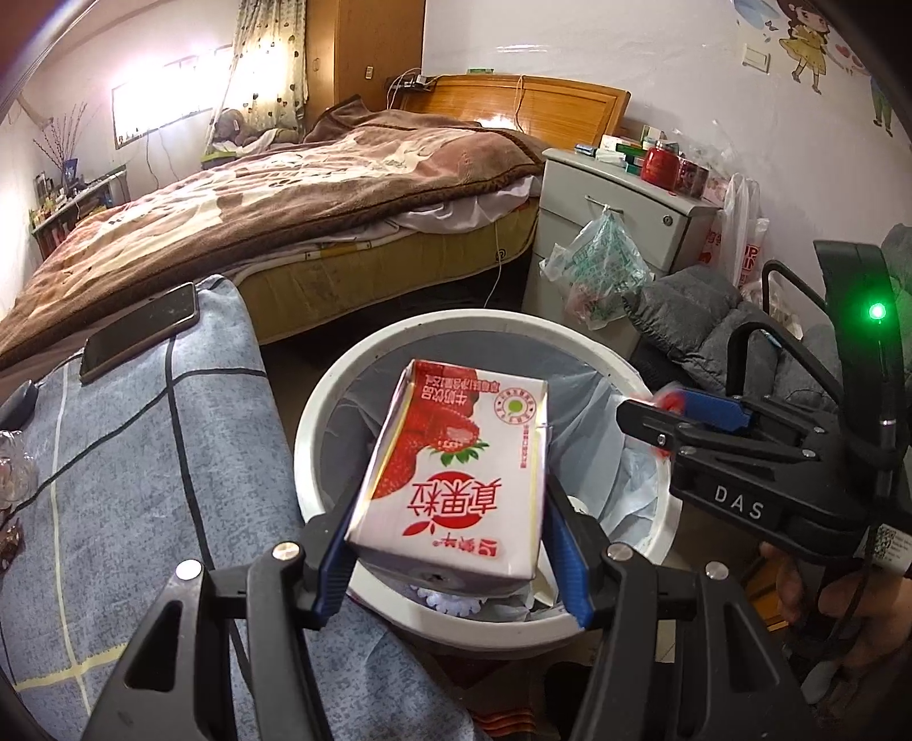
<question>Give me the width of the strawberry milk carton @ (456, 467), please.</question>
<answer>~5.0 centimetres</answer>
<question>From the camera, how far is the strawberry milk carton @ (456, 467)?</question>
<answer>~10.0 centimetres</answer>
